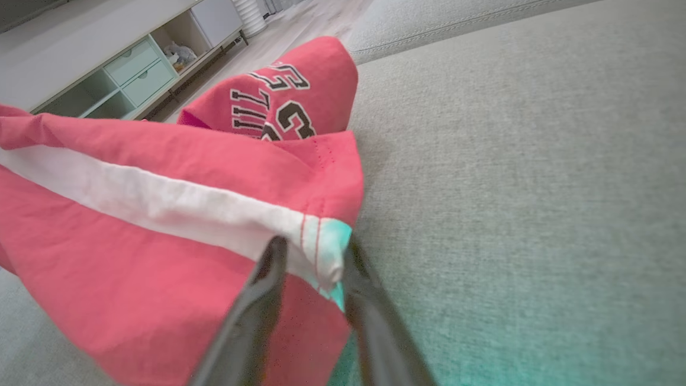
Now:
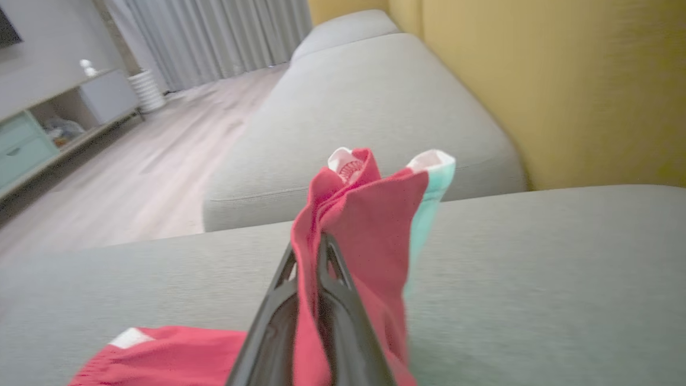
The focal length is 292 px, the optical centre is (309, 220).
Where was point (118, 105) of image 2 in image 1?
[225, 27]
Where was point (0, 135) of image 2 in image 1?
[131, 58]
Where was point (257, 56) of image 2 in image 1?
out of view
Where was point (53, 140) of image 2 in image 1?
[172, 64]
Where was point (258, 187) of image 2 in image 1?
[419, 24]
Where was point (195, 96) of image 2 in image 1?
[295, 14]
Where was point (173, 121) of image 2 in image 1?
[276, 40]
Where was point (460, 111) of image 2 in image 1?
out of view
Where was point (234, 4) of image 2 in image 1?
out of view
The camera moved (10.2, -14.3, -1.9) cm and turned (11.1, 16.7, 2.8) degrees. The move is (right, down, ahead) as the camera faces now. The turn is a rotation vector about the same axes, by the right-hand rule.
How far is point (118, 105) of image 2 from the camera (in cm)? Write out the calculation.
Same point in image 1: (225, 27)
Lens distortion: small
With the camera's turn undone = (225, 27) rotated by (-11.1, -16.7, -2.8) degrees = (128, 87)
Shift in y = 87 − 105 = -18 px
Pixels from centre = 87 − 220 = -133 px
Depth = (focal length × move down − pixels from centre × move ahead) / shift = (292 × (-14.3) − (-133) × (-1.9)) / (-18) = (-4175.6 − 252.7) / (-18) = -4428.3 / (-18) = 246.0 cm
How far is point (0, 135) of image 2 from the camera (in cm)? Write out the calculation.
Same point in image 1: (131, 58)
Lens distortion: too large to triangulate
Estimated depth ≈ 161.2 cm
